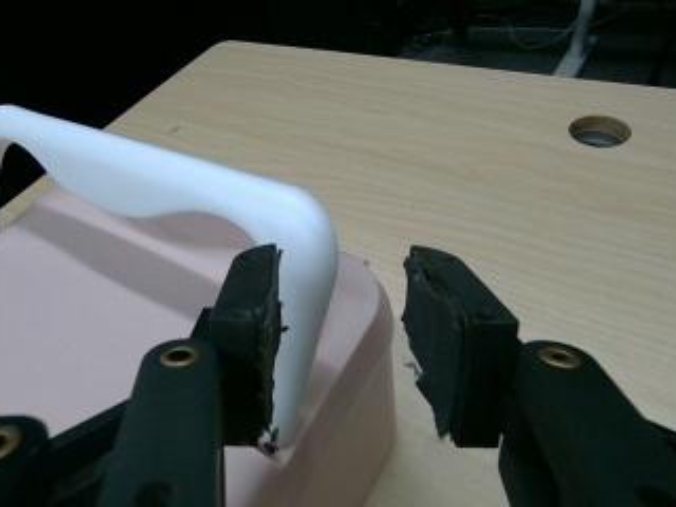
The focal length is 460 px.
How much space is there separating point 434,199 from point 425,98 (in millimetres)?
164

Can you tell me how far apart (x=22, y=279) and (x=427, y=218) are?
29.9 centimetres

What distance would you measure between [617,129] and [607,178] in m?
0.081

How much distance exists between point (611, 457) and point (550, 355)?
2.1 centimetres

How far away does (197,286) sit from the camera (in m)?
0.184

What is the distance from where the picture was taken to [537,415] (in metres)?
0.064

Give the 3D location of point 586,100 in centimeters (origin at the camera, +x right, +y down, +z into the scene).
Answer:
(24.5, -15.2, 47.3)

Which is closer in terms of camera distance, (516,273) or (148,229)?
(148,229)

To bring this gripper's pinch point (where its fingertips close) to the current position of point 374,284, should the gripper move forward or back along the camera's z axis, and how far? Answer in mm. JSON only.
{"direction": "forward", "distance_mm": 66}

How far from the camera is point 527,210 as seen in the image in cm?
38.8

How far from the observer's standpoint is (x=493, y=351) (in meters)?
0.075

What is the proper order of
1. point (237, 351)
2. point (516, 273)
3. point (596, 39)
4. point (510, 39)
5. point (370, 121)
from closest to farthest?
point (237, 351), point (516, 273), point (370, 121), point (596, 39), point (510, 39)

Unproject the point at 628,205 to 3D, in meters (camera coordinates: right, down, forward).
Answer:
(0.227, -0.037, 0.377)

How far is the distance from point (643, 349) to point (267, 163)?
35.6cm

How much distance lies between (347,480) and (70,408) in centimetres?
11.8

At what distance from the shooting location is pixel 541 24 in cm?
183.3

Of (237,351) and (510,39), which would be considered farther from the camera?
(510,39)

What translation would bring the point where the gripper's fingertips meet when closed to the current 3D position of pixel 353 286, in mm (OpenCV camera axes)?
(6, 6, 66)

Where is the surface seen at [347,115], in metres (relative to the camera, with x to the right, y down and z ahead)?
(0.010, -0.155, 0.517)

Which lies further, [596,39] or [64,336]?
[596,39]

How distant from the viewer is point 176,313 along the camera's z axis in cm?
17.7

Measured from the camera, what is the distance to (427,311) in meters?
0.090

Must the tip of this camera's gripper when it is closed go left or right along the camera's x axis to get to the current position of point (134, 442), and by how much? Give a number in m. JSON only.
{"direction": "left", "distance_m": 0.024}

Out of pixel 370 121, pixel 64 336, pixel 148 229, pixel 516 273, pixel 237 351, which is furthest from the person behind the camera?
pixel 370 121

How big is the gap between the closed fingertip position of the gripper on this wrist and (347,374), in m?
0.060

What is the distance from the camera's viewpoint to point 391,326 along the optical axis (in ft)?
0.600

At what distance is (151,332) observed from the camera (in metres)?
0.173
